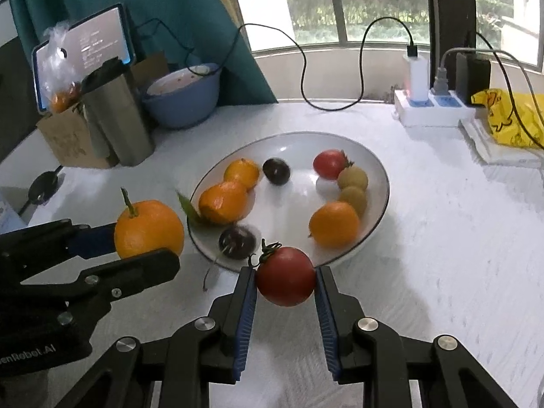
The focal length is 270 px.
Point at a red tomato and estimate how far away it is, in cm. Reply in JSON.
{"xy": [285, 277], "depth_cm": 11.0}
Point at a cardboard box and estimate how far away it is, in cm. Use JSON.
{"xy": [68, 142], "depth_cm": 38.0}
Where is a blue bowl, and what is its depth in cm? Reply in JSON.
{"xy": [182, 94], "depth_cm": 36.5}
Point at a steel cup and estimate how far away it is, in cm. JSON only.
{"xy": [120, 120], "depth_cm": 32.3}
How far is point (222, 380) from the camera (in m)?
0.06
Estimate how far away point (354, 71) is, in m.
1.61
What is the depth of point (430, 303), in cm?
15.2
